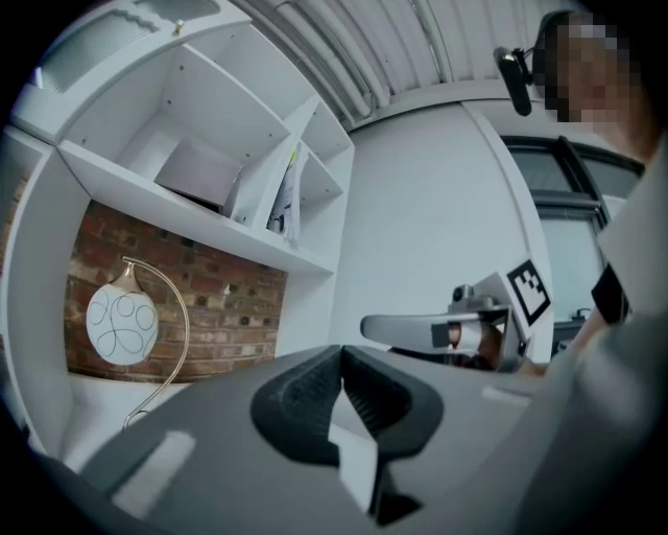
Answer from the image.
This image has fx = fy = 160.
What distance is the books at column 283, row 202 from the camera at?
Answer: The z-distance from the camera to the books at column 283, row 202 is 35.6 cm.
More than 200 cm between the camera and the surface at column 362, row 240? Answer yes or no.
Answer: no
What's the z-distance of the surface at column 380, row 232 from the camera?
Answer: In this image, the depth of the surface at column 380, row 232 is roughly 83.2 cm.
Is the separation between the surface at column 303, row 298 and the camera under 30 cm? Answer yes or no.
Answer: no
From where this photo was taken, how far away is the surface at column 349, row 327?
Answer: The z-distance from the camera to the surface at column 349, row 327 is 77.6 cm.
